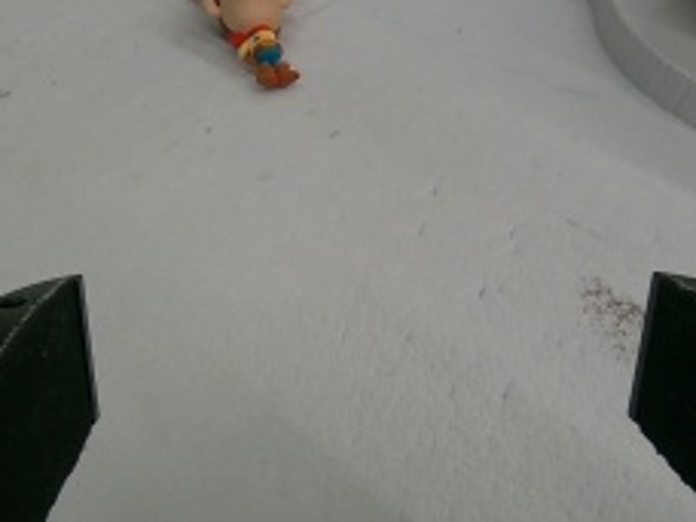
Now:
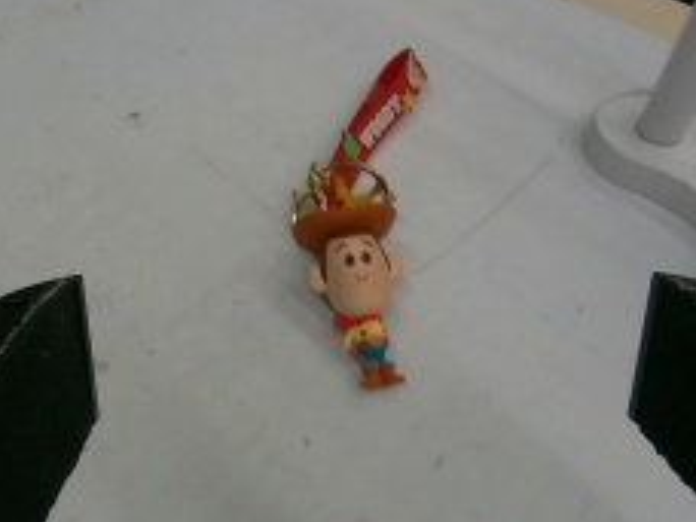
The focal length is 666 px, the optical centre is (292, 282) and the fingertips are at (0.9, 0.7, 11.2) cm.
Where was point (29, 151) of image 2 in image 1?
out of view
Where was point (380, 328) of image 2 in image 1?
[273, 36]
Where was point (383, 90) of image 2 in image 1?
out of view
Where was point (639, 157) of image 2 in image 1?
out of view
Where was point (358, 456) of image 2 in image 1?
[258, 134]
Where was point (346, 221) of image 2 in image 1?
out of view
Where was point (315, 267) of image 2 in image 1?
[210, 0]
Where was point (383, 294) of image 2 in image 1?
[274, 12]
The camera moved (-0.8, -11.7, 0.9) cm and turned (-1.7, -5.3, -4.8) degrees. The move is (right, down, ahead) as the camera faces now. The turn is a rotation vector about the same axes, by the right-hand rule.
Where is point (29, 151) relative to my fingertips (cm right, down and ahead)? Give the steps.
In image 1: out of view, so can't triangulate
Estimated depth ≈ 31.8 cm
Right of the camera = (x − centre x) × depth ÷ focal length = (29 − 292) × 31.8 ÷ 666 = -12.6 cm
Down from the camera = (y − centre y) × depth ÷ focal length = (151 − 282) × 31.8 ÷ 666 = -6.3 cm
Offset = (right, down, depth) − fingertips = (-12.6, -6.3, 31.8) − (0.9, 0.7, 11.2) = (-13.5, -7.0, 20.6) cm
Between the fingers? no
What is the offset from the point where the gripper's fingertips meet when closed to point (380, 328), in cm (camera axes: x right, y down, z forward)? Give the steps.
In image 1: (273, 36)
Lens distortion: small
With the camera's turn undone = (273, 36) rotated by (1.7, 5.3, 4.8) degrees = (357, 14)
Disparity in y = 14 − 328 = -314 px
Pixels from centre = 14 − 282 = -268 px
Depth = (focal length × move down − pixels from centre × move ahead) ÷ disparity = (666 × (-11.7) − (-268) × 0.9) ÷ (-314) = (-7792.2 − (-241.2)) ÷ (-314) = -7551 ÷ (-314) = 24.0 cm
Right of the camera = (x − centre x) × depth ÷ focal length = (380 − 292) × 24.0 ÷ 666 = 3.2 cm
Down from the camera = (y − centre y) × depth ÷ focal length = (328 − 282) × 24.0 ÷ 666 = 1.7 cm
Offset = (right, down, depth) − fingertips = (3.2, 1.7, 24.0) − (0.9, 0.7, 11.2) = (2.3, 1.0, 12.8) cm
Between the fingers? no
